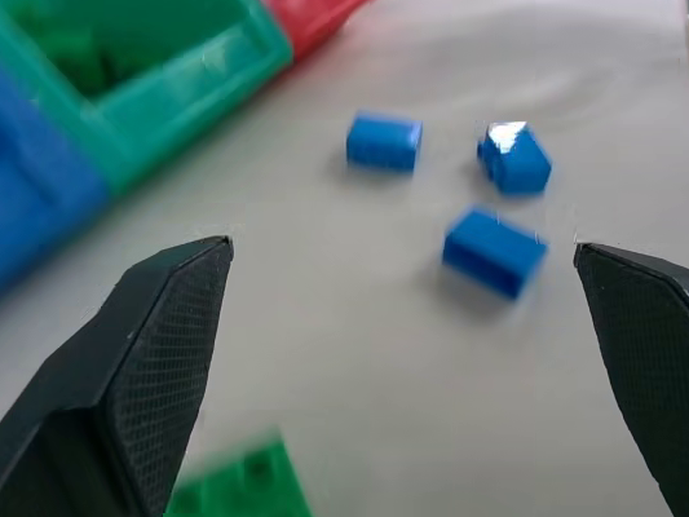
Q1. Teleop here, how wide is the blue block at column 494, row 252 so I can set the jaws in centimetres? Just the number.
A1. 3.2

